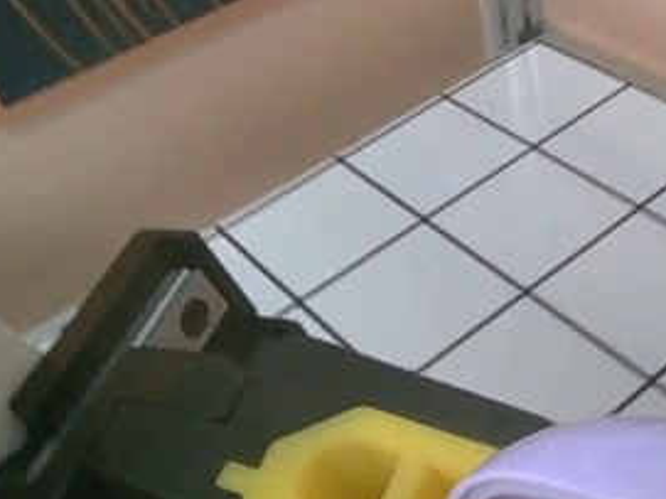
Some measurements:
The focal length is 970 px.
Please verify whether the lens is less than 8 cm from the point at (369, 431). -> No
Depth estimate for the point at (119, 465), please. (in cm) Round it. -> 12 cm or so.
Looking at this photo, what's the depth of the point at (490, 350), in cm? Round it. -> 55 cm, roughly.
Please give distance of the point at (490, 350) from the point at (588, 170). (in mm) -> That's roughly 167 mm.
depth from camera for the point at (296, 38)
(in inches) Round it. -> 29 in, roughly.
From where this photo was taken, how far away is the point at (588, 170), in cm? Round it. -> Somewhere near 64 cm.
